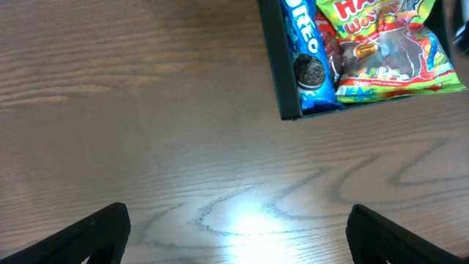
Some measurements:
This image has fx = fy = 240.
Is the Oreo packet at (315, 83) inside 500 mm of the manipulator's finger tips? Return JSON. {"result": true}
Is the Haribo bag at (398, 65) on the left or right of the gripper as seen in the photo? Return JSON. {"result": "right"}
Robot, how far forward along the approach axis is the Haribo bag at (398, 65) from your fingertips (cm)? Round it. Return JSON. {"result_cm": 19}
